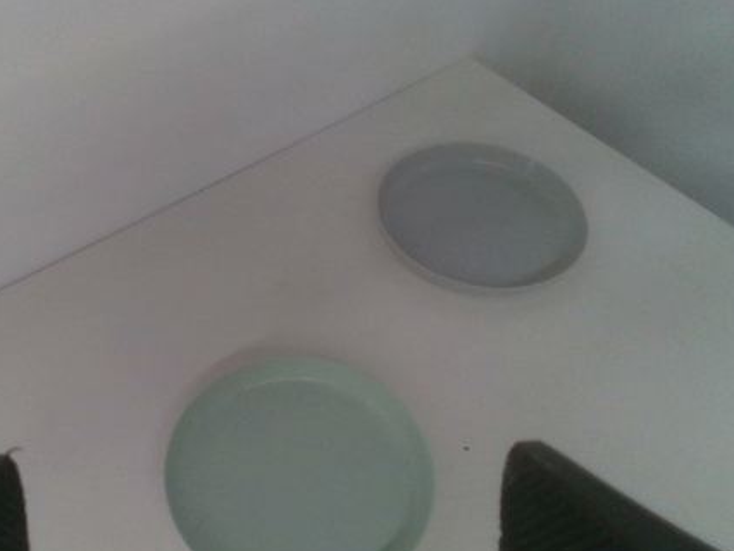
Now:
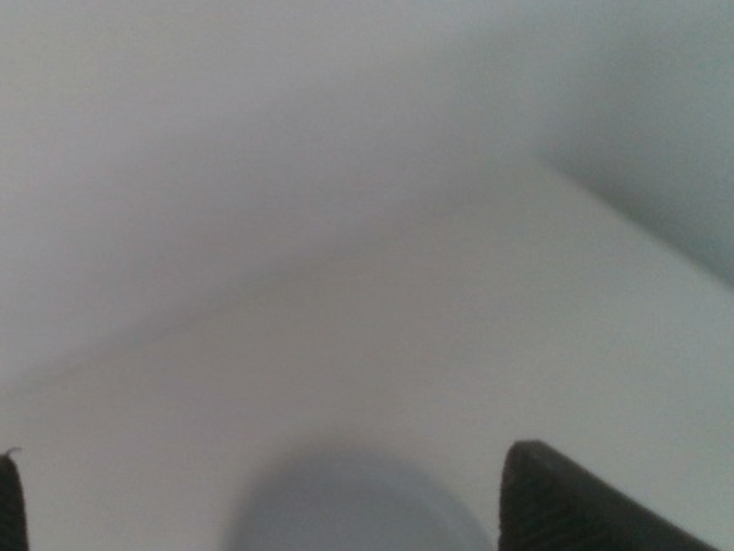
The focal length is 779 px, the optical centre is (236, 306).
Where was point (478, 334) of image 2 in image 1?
[419, 246]
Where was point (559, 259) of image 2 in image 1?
[497, 164]
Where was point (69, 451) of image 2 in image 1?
[20, 388]
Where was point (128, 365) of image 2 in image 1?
[73, 297]
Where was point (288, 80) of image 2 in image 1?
out of view
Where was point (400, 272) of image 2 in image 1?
[342, 186]
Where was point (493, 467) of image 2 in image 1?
[435, 376]
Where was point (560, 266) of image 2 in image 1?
[499, 171]
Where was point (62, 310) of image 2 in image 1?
[0, 246]
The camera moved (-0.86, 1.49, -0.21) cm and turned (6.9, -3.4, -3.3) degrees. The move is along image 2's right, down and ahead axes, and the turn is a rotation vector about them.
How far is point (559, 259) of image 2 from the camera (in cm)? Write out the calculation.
In image 1: (497, 164)
Lens distortion: small
Corrected for the turn = (497, 164) rotated by (-6.9, 3.4, 3.3) degrees = (551, 274)
Disparity in y = 274 − 259 = 15 px
Pixels from centre = 274 − 306 = -32 px
Depth = (focal length × move down − pixels from centre × move ahead) ÷ disparity = (779 × 1.49 − (-32) × (-0.21)) ÷ 15 = (1160.71 − 6.72) ÷ 15 = 1153.99 ÷ 15 = 76.9 cm
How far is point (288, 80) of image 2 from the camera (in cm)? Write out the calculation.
In image 1: out of view, so can't triangulate
Estimated depth ≈ 66.0 cm
